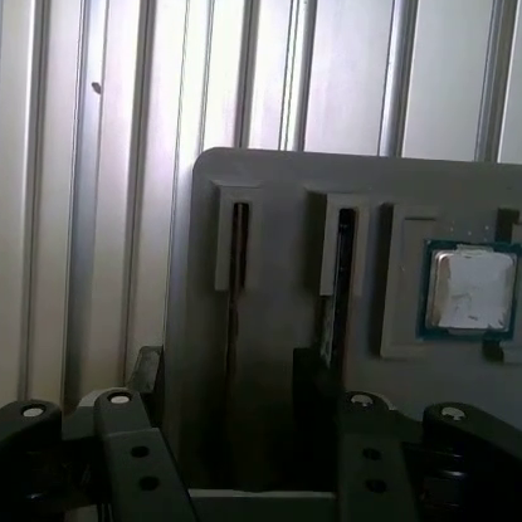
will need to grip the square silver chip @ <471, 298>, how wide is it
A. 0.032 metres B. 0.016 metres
A
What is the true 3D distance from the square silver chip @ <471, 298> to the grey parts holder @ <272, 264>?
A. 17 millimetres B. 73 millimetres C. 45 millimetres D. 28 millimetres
B
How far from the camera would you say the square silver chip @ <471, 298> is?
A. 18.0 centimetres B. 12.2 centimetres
A
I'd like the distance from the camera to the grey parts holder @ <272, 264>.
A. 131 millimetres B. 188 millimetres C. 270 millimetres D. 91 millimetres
B
